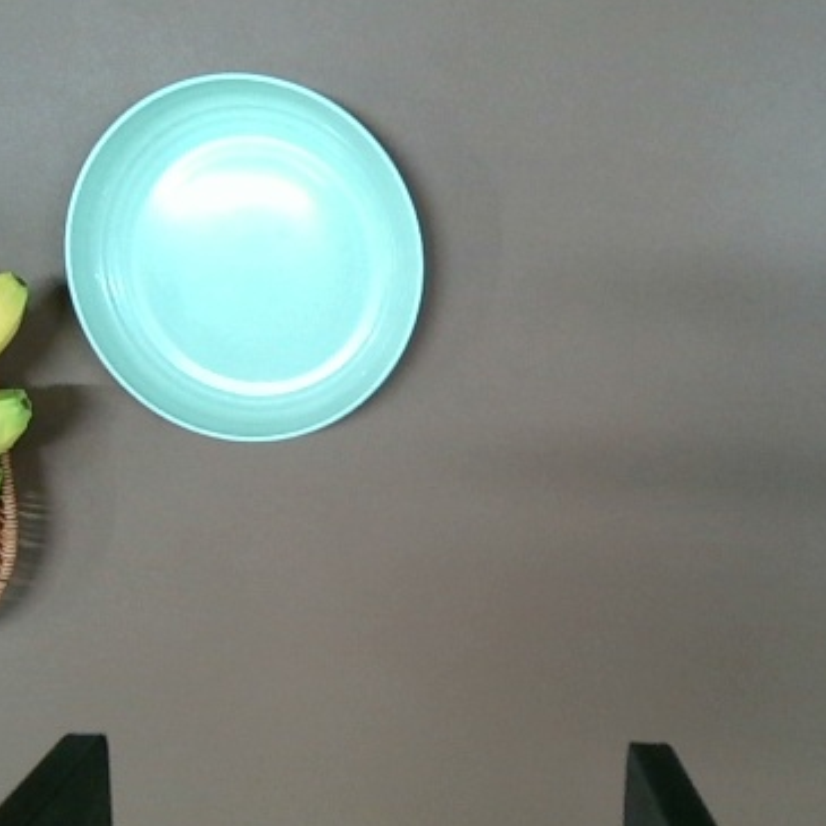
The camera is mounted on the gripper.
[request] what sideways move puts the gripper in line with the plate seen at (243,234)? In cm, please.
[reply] 9.2 centimetres to the left
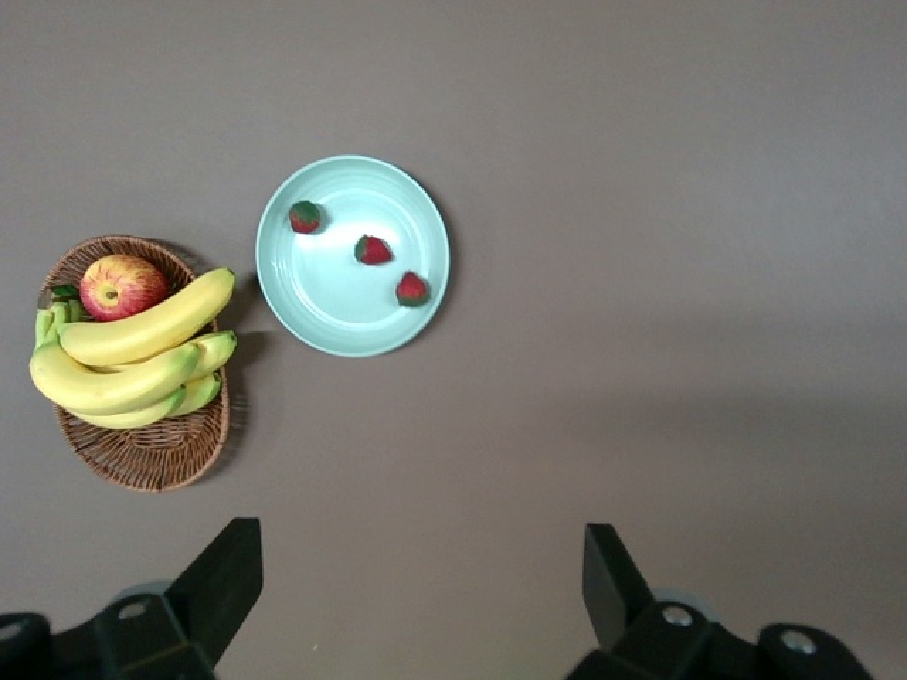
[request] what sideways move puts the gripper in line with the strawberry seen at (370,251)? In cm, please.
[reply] 7.7 centimetres to the left
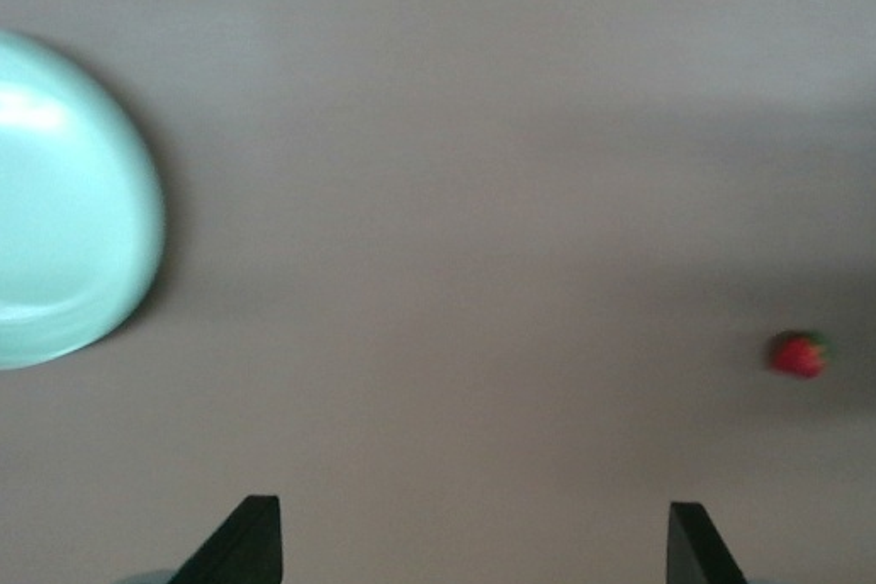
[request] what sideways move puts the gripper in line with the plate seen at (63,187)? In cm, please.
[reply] 26.7 centimetres to the left
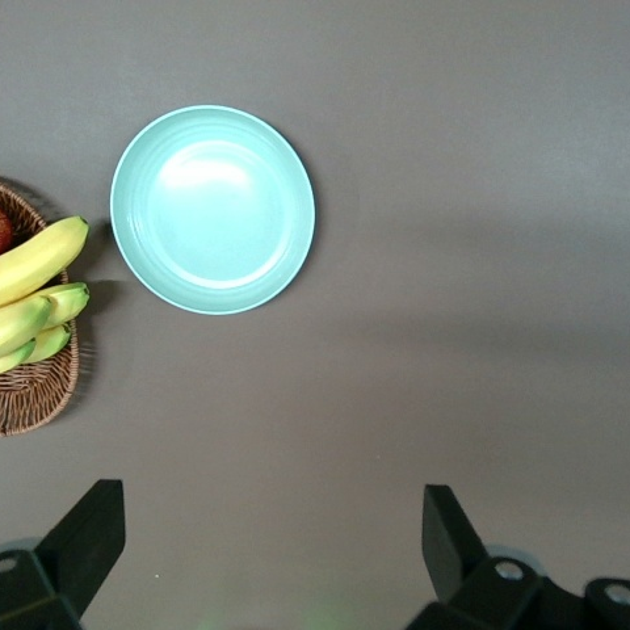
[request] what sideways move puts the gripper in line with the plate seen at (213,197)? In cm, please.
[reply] 8.2 centimetres to the left
